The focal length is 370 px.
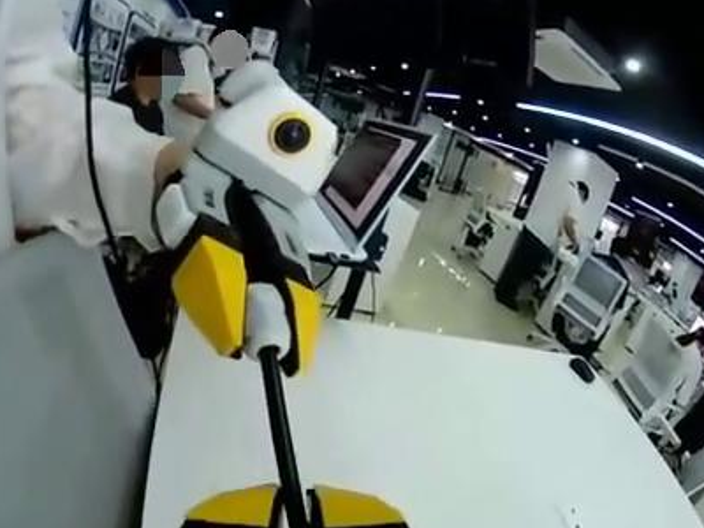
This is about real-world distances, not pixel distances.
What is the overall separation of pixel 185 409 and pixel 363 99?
16.707ft

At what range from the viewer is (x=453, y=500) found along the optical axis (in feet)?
1.30

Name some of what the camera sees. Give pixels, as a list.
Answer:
- cable (280,446)

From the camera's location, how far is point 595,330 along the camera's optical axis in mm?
2370

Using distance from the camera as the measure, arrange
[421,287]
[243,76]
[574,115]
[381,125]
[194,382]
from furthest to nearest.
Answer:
[574,115] > [421,287] > [381,125] > [194,382] > [243,76]

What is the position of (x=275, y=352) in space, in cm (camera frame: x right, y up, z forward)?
(-2.8, -3.3, 13.2)

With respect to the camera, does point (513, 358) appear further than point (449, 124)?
No

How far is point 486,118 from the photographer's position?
5420mm

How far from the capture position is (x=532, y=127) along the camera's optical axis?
5.22m

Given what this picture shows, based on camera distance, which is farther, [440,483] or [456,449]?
[456,449]

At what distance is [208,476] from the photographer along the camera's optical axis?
0.32m

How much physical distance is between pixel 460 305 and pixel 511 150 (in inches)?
141.86

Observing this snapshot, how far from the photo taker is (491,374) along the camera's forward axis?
73.2 centimetres

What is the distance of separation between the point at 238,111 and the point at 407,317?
2515mm

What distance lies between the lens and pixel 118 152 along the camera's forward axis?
23.2cm

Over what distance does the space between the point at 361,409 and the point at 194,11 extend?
486.8cm

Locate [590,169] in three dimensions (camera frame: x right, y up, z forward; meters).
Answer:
(3.938, 1.687, 5.066)

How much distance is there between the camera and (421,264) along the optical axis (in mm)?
3863
